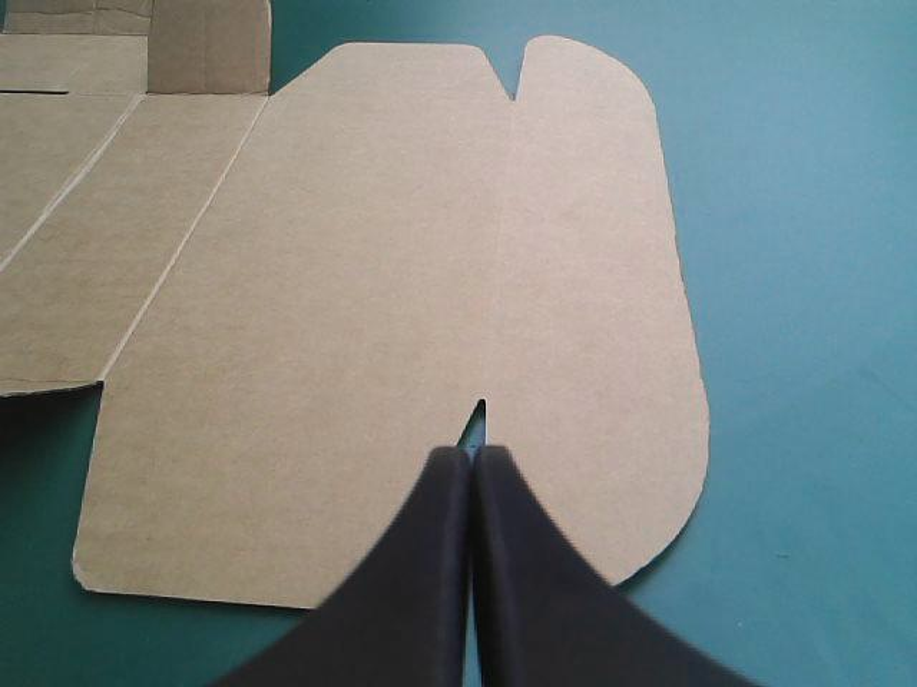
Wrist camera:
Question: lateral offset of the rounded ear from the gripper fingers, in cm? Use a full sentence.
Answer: For the fingers to line up with the rounded ear, the hand should shift 7 cm to the right.

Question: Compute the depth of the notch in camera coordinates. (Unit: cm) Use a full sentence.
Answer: In this image, the depth of the notch is roughly 31 cm.

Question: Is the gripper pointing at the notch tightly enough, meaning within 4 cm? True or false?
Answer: False.

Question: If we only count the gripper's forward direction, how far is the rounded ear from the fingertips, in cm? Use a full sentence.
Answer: The along-axis distance from the fingertips to the rounded ear works out to 23 cm.

